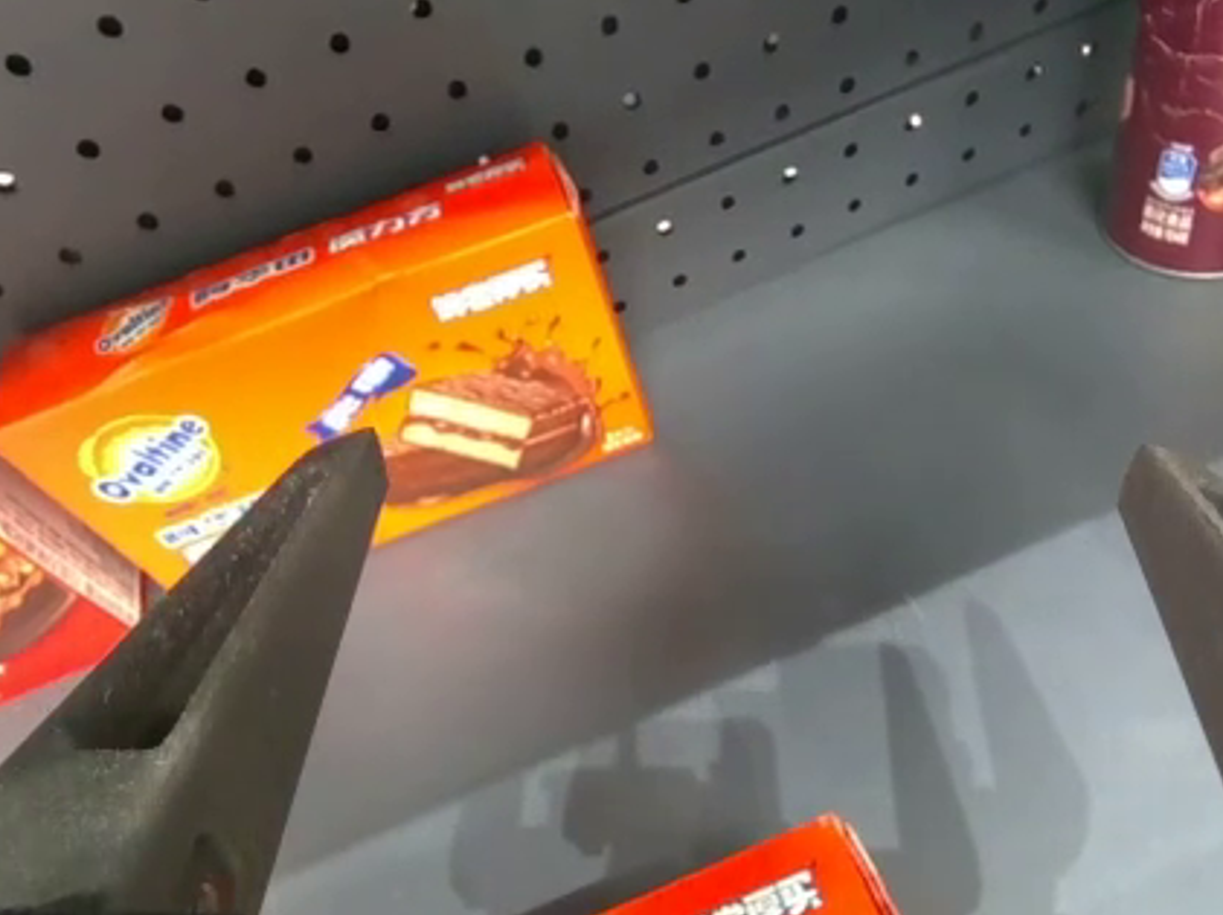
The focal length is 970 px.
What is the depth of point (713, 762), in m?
0.277
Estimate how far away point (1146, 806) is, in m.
0.249
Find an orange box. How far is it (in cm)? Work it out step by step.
Position in the image: (416, 323)
Opposite edges: (54, 493), (604, 290)
Apparent size = √((604 - 54)² + (493 - 290)²) = 586 px
True size ≈ 17.3 cm
Depth = focal length × true size / apparent size = 970 × 17.3 / 586 = 28.6 cm
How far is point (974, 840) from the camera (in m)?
0.251
